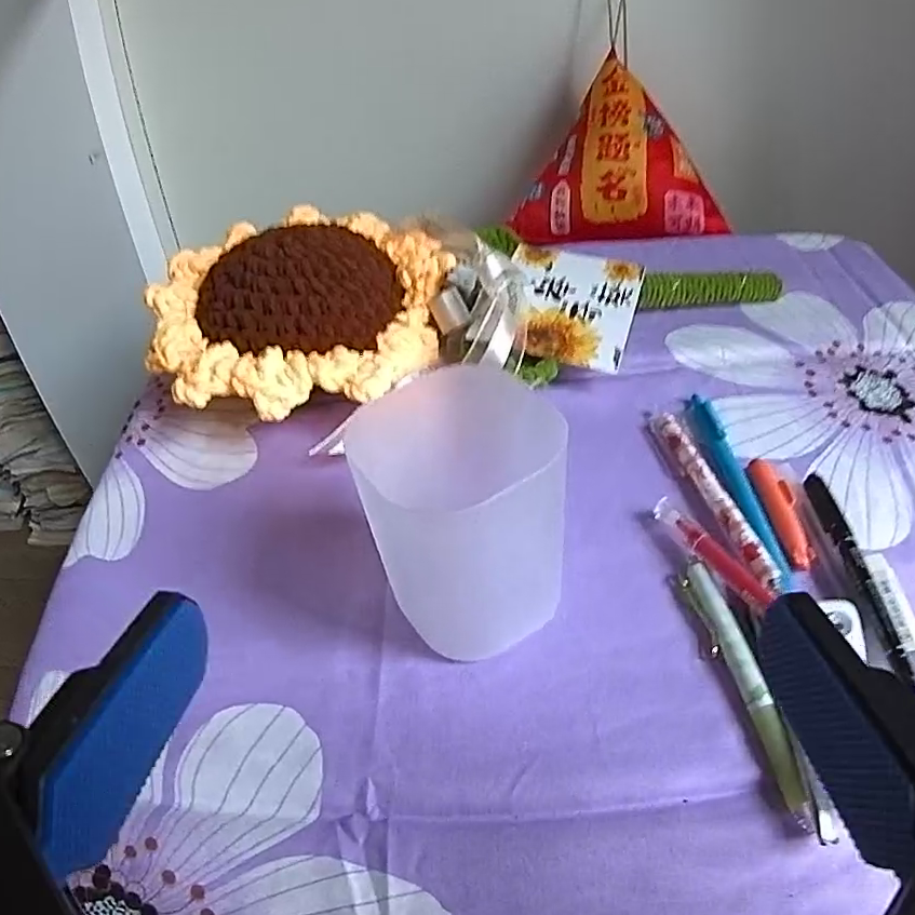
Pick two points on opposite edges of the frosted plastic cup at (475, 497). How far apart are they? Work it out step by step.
Physical size ≈ 11.1 cm
Edge pixels: (433, 372), (523, 637)
Apparent size = √((523 − 433)² + (637 − 372)²) = 280 px
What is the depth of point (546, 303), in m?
0.410
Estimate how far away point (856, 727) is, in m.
0.074
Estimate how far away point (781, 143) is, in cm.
68.0
